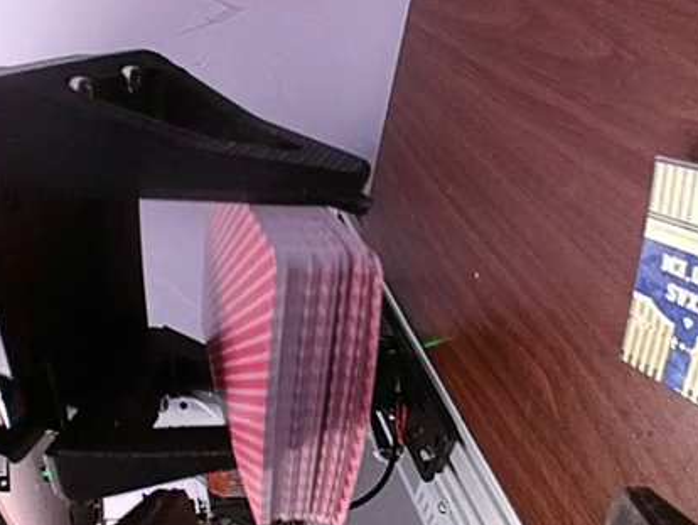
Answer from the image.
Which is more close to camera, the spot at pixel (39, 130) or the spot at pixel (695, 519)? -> The spot at pixel (39, 130)
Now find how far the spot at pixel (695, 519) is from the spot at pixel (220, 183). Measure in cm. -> Approx. 24.3 cm
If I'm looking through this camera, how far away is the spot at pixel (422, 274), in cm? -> Approx. 46.1 cm
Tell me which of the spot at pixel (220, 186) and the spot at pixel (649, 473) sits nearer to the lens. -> The spot at pixel (220, 186)
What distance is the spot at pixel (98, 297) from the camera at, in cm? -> Approx. 15.0 cm
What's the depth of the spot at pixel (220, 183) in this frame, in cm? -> Approx. 10.6 cm
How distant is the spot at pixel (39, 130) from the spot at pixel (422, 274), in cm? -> Approx. 38.4 cm
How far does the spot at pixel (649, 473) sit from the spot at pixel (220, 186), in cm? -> Approx. 24.0 cm
